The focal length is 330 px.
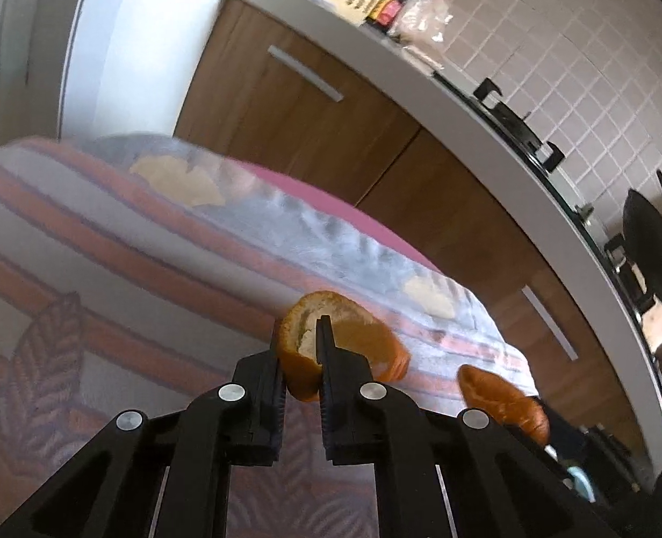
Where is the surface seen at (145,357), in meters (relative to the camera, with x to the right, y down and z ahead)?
(-0.070, 0.035, 0.109)

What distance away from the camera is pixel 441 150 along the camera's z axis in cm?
35.7

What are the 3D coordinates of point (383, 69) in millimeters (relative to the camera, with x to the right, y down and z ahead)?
(67, -236, 340)

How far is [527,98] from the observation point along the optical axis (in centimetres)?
69.0

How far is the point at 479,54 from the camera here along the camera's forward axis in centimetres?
70.1

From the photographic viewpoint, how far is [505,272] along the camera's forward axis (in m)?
0.377

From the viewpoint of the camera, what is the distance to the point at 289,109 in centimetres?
43.5

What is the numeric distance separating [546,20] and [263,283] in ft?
3.242

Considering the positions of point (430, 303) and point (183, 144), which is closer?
point (183, 144)

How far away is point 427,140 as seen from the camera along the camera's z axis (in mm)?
360

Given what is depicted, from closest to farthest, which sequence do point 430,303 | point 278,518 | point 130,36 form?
point 278,518, point 430,303, point 130,36

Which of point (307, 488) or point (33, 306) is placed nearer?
point (33, 306)

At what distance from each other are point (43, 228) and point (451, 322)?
0.855ft

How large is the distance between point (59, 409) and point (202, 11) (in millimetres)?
563

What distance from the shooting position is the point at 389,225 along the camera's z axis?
435 mm

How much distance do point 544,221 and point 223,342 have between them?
0.354 metres

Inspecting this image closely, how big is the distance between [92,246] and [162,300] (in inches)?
1.55

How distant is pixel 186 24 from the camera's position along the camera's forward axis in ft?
1.250

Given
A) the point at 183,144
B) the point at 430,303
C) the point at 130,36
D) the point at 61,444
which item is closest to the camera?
the point at 61,444

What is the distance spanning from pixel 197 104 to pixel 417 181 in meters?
0.424

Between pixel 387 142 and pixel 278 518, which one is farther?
pixel 387 142

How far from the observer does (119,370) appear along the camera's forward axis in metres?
0.100

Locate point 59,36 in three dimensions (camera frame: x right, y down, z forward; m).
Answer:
(-0.376, -0.323, 0.254)
